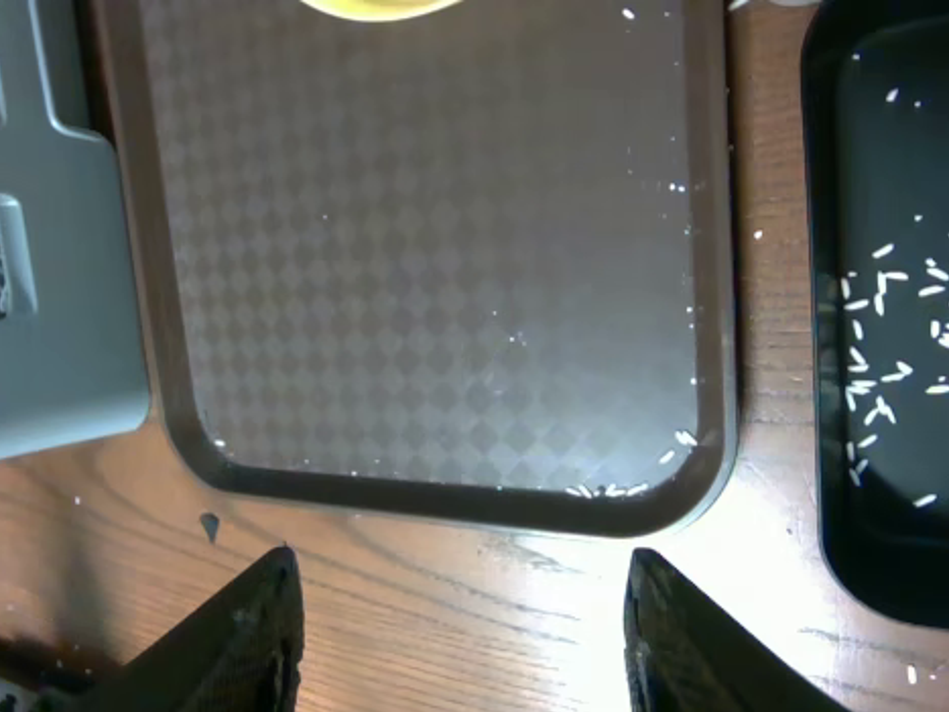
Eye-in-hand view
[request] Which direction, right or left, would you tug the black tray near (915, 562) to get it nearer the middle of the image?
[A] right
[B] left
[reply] B
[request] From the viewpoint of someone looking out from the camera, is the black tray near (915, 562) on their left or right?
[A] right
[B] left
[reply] A
